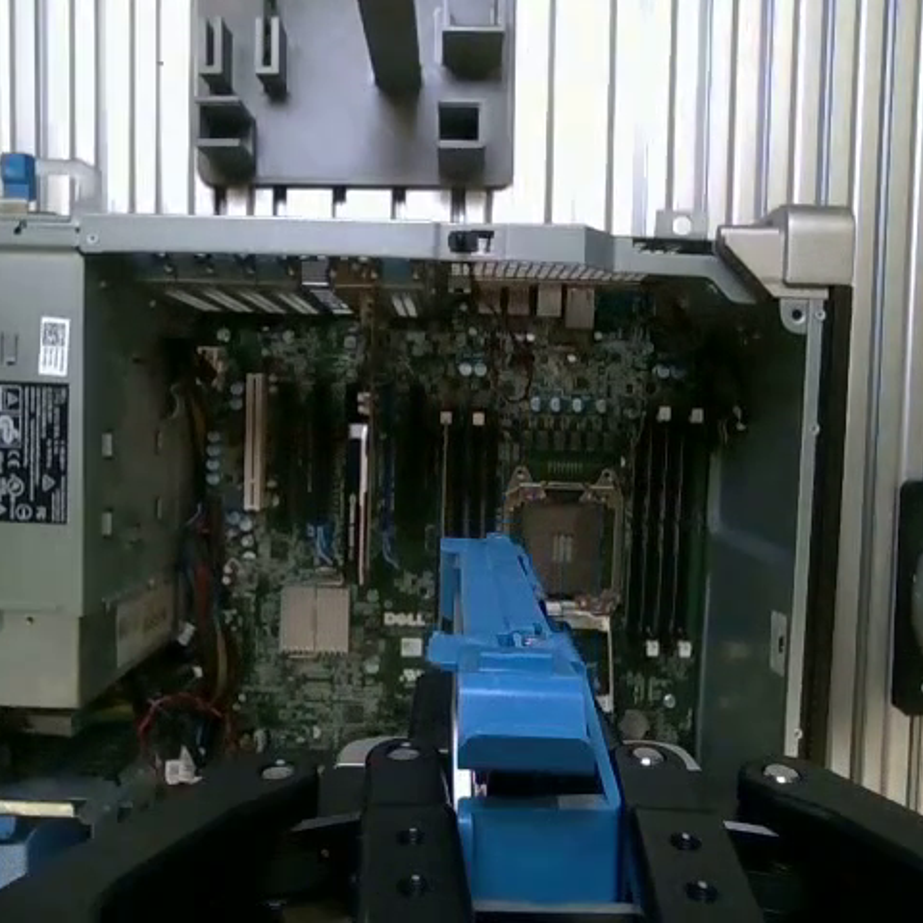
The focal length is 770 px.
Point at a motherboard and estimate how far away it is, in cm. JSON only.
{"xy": [548, 414], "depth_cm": 48.9}
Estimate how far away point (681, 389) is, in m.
0.49
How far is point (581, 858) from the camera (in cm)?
10.2
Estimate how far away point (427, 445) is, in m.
0.49
